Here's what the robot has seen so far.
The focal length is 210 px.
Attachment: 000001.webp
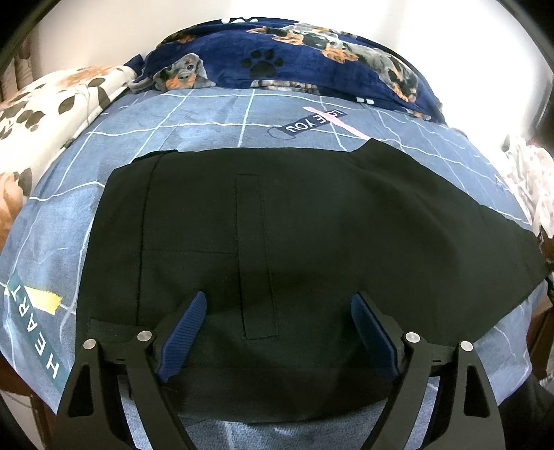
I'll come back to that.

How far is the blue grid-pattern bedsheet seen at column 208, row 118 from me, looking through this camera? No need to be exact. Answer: ~25cm
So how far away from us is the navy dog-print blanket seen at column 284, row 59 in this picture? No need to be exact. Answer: ~30cm
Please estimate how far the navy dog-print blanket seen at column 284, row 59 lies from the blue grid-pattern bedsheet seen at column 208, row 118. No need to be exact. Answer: ~21cm
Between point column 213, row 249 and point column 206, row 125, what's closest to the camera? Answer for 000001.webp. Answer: point column 213, row 249
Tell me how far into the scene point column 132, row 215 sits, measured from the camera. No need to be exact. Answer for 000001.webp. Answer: ~12cm
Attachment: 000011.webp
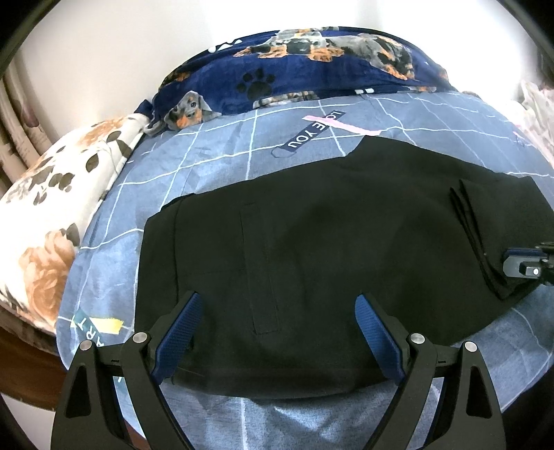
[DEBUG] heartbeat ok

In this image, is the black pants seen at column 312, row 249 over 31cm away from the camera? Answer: no
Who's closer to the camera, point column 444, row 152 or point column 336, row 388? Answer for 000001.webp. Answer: point column 336, row 388
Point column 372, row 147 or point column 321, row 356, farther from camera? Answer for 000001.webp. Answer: point column 372, row 147
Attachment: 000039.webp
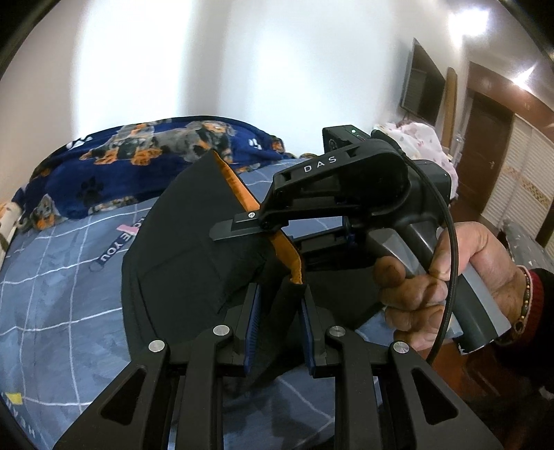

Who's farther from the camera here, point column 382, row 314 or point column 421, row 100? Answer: point column 421, row 100
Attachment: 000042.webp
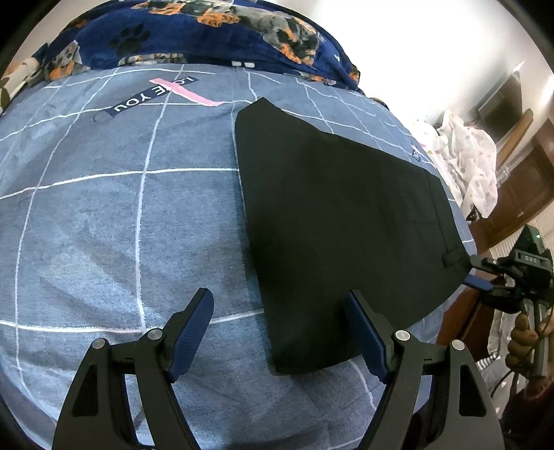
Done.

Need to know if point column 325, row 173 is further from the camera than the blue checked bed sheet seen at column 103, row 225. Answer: yes
